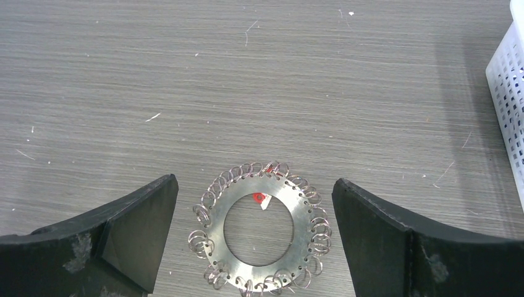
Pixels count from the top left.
How far forward is the white plastic basket at (x=510, y=93), measured from the fingertips along where the gripper points in centimetres? Approximately 17.9 cm
Side offset from my fingertips to the white plastic basket at (x=510, y=93) in centimetres? 31.0 cm right
